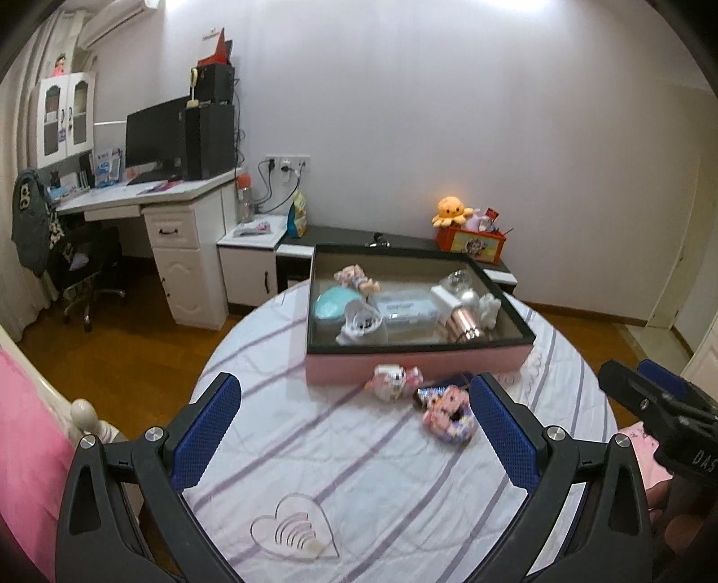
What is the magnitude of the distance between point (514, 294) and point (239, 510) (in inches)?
75.52

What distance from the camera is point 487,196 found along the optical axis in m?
1.333

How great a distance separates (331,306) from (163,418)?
102.5cm

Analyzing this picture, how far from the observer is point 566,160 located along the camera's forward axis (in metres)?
1.122

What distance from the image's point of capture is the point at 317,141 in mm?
1257

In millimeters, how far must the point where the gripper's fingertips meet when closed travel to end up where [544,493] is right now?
102

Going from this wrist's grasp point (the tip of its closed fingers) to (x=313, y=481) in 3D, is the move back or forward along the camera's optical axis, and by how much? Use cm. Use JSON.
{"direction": "forward", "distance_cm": 6.3}

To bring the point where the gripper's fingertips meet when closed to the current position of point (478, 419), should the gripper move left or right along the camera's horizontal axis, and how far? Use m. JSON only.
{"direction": "right", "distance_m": 0.051}

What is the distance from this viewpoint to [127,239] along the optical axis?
5.268ft

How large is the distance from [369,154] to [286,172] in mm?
445

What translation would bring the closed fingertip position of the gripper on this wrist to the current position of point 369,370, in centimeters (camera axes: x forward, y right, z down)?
(14.9, 1.8, 4.3)

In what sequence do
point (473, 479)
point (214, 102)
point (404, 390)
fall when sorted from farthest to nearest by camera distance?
point (214, 102) > point (404, 390) > point (473, 479)

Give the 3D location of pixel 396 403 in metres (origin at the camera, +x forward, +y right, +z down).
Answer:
(0.274, 0.047, 0.114)

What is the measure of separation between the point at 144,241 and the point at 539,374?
2.297m

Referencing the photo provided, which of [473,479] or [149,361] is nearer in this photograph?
[473,479]

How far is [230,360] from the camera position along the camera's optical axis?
29.6 cm

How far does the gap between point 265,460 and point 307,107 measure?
1453 millimetres

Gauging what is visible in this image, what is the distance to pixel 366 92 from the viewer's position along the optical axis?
43.08 inches

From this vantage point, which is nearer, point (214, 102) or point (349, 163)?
point (214, 102)

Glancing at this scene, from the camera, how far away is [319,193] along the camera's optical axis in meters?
1.410

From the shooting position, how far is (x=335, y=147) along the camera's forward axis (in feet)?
4.171

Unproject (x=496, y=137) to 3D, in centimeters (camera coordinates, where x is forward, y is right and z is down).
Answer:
(114.3, 76.0, -83.5)

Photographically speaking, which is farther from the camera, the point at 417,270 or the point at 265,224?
the point at 265,224

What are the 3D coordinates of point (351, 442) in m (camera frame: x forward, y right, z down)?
(0.231, -0.001, 0.137)

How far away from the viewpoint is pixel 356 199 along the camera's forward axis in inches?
55.80

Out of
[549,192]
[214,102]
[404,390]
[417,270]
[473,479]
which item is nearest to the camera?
[473,479]

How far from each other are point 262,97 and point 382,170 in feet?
2.499
